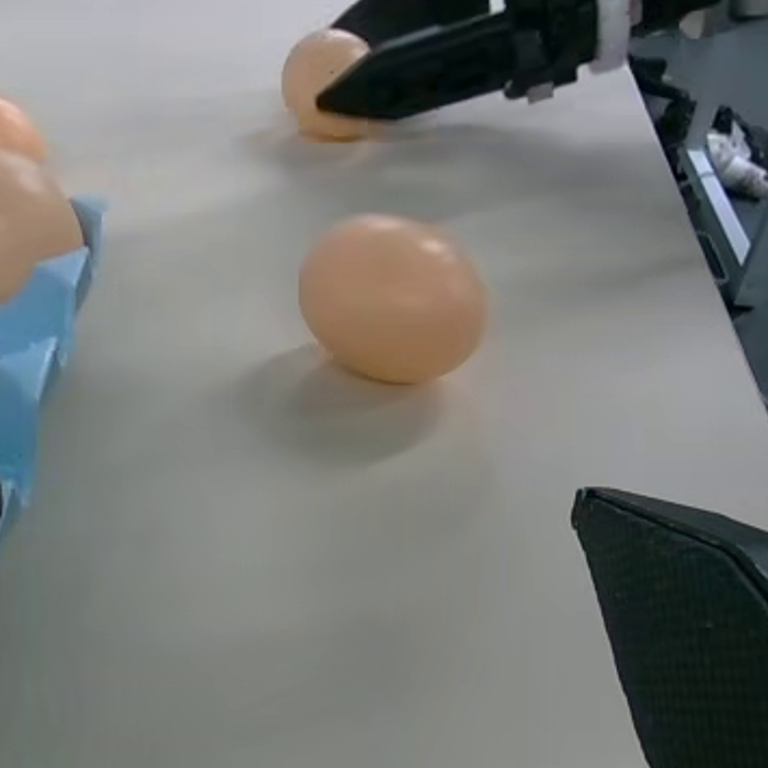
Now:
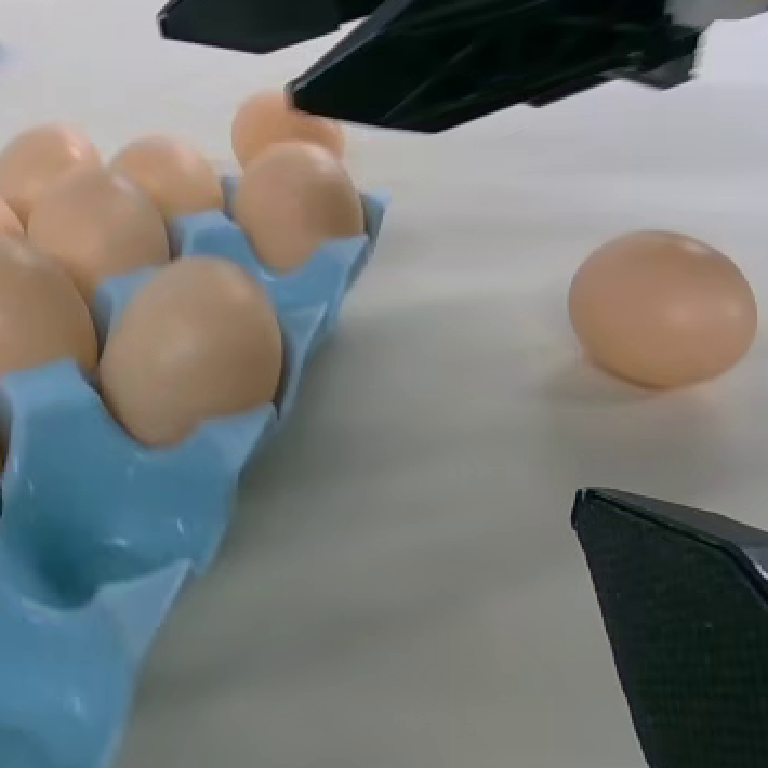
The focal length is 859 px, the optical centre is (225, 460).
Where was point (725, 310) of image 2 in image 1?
[466, 302]
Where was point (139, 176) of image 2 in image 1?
out of view
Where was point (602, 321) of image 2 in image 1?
[345, 322]
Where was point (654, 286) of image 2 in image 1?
[390, 280]
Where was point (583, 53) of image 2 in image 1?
moved
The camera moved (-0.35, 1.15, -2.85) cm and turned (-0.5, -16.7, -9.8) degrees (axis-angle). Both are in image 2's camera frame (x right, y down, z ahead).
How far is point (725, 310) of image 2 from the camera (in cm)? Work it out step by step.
In image 1: (466, 302)
Lens distortion: too large to triangulate
Depth ≈ 21.9 cm
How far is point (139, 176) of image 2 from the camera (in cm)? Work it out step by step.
In image 1: out of view, so can't triangulate
Depth ≈ 27.4 cm
